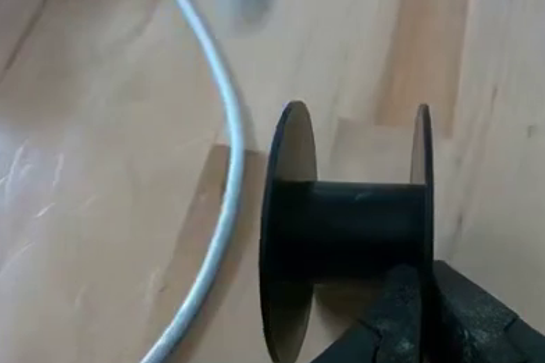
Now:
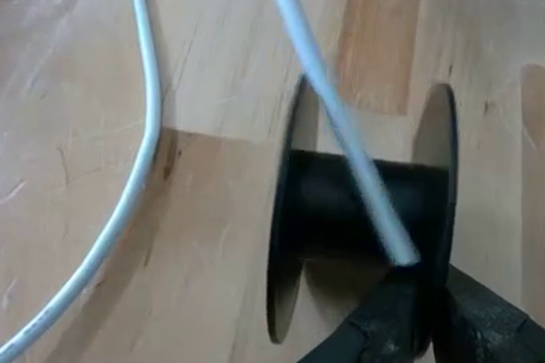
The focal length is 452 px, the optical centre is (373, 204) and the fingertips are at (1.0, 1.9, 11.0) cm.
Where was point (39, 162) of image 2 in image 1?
[111, 175]
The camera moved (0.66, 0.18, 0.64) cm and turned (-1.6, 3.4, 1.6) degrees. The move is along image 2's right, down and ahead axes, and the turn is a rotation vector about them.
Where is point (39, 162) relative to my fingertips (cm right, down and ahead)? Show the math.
In image 1: (111, 175)
Lens distortion: small
Without the rotation = (111, 175) rotated by (1.6, -3.4, -1.6) degrees = (72, 169)
Shift in x = 72 − 39 = 33 px
Pixels from centre = 72 − 373 = -301 px
Depth = (focal length × move right − pixels from centre × move ahead) / shift = (452 × 0.66 − (-301) × 0.64) / 33 = (298.32 − (-192.64)) / 33 = 490.96 / 33 = 14.9 cm
Right of the camera ≈ -11.2 cm
Down from the camera ≈ -1.4 cm
Offset = (right, down, depth) − fingertips = (-11.2, -1.4, 14.9) − (1.0, 1.9, 11.0) = (-12.2, -3.3, 3.9) cm
Would the fingertips close on that exact spot? no
